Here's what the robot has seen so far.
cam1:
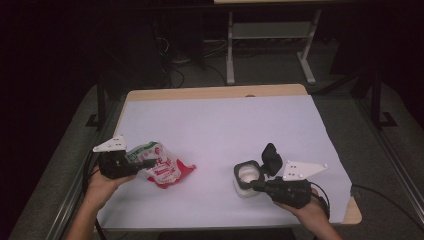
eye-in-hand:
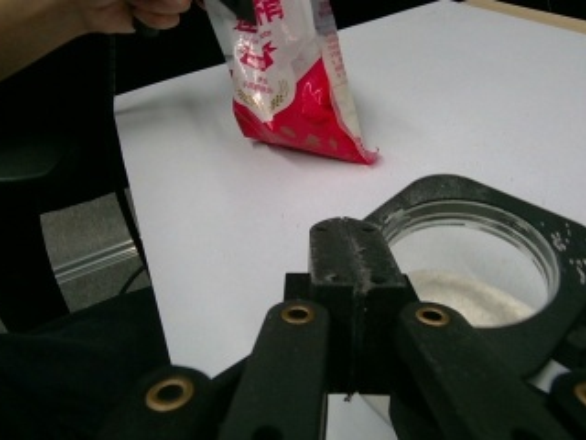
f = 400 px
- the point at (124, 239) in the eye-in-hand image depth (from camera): 134.1 centimetres.
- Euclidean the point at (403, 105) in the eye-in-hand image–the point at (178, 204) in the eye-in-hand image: 22.0 centimetres.
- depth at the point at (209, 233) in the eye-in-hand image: 28.1 centimetres.
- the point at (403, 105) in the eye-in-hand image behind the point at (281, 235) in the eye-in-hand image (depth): 9.9 centimetres.
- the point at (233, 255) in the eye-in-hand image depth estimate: 26.2 centimetres.
